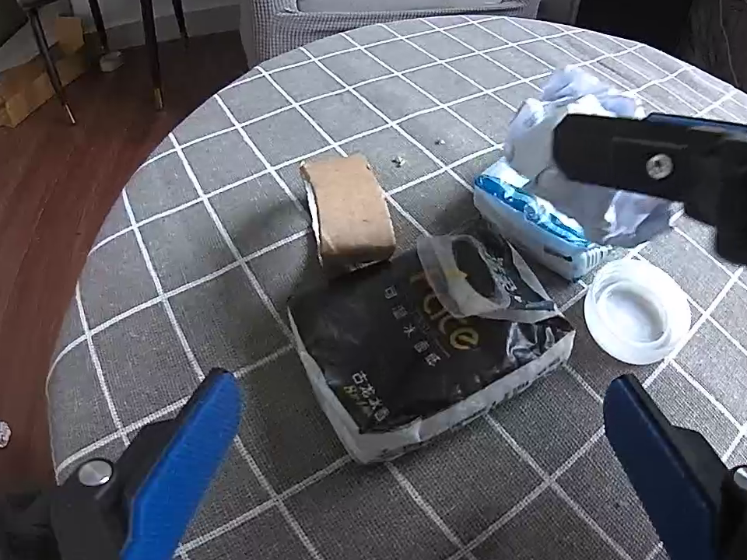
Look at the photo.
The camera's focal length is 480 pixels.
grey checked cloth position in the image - (500, 544)
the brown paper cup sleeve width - 2.3 centimetres.
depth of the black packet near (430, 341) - 12.9 centimetres.
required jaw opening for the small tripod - Not in this picture.
